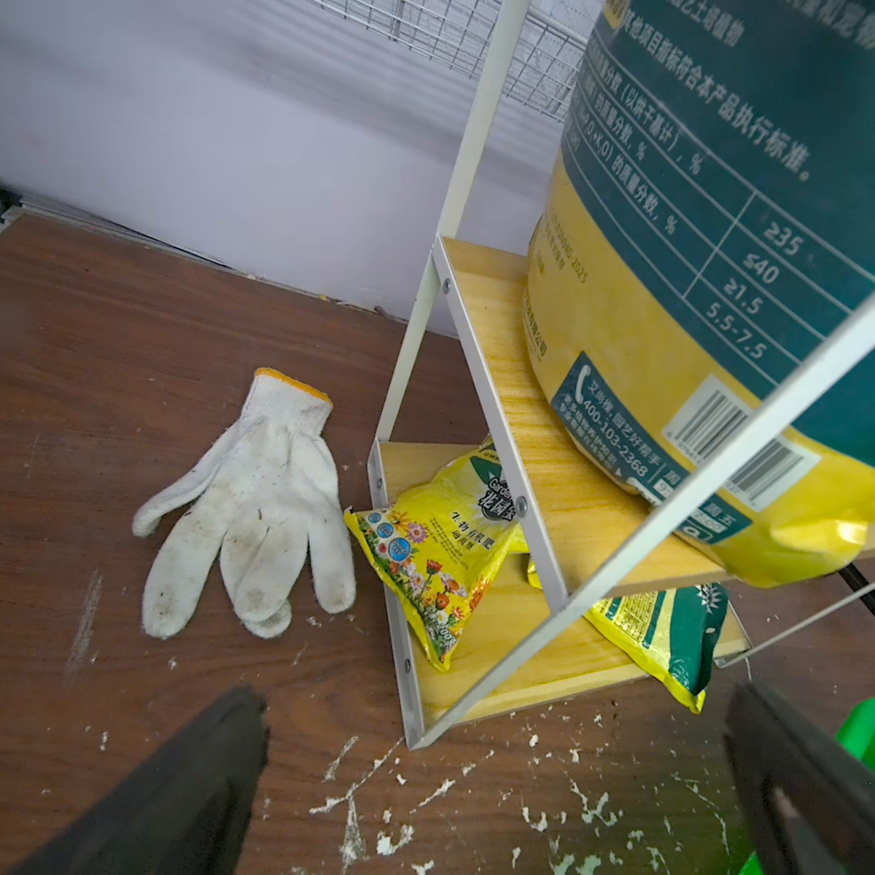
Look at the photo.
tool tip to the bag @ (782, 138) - 134 mm
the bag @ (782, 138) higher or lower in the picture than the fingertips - higher
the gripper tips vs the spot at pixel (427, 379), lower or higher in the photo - lower
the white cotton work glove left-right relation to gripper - left
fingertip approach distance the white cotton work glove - 234 mm
